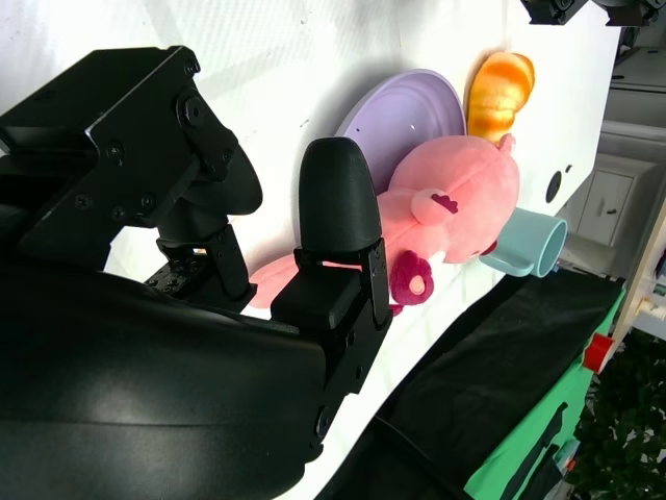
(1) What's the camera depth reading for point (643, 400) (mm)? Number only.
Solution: 3396
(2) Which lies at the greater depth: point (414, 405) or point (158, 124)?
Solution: point (414, 405)
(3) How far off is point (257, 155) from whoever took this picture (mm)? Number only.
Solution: 279
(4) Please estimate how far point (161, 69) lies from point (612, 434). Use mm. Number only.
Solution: 4640
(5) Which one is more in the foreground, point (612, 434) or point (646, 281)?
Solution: point (646, 281)
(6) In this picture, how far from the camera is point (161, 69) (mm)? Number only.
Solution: 80
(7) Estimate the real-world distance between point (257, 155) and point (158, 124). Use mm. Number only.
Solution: 205
